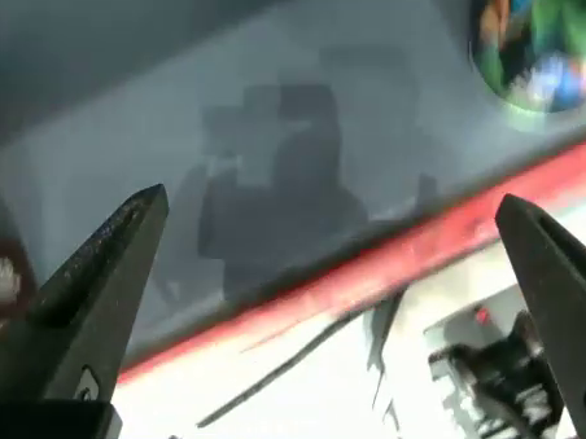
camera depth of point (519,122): 19.6 centimeters.
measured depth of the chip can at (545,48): 15.2 centimeters.
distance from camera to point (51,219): 21.2 centimeters.
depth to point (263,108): 20.9 centimeters.
